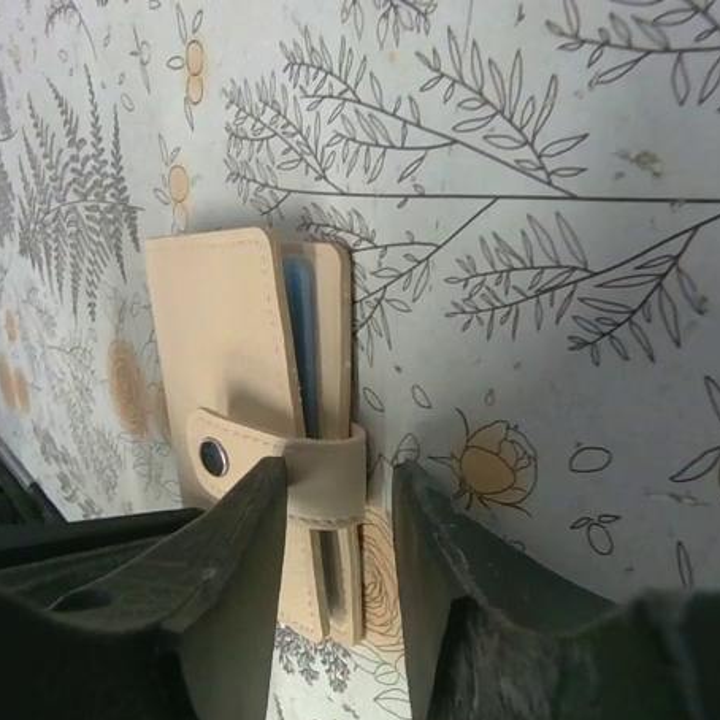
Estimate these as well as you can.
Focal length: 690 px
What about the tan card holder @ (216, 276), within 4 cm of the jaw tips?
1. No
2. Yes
1.
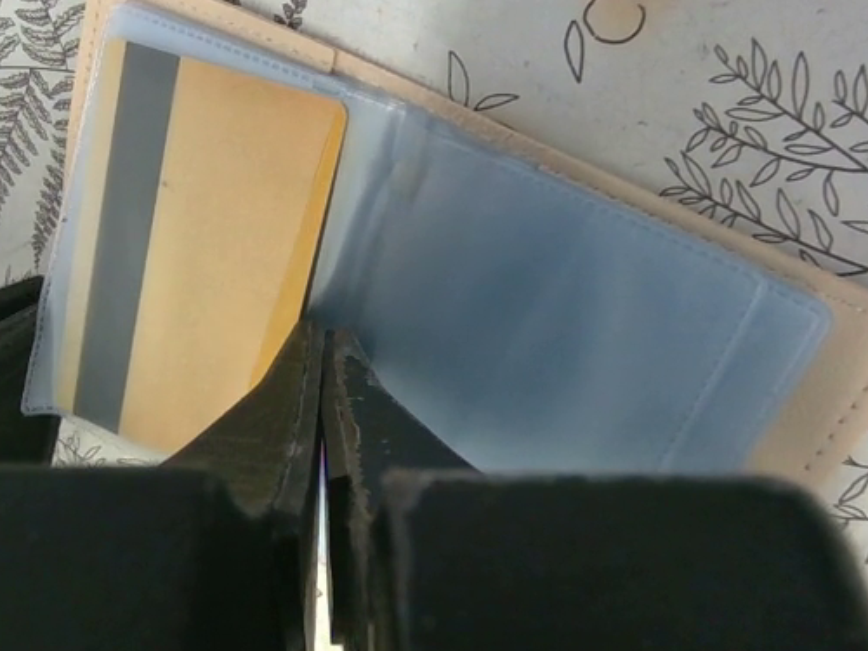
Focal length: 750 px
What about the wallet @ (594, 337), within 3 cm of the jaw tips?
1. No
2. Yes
1.
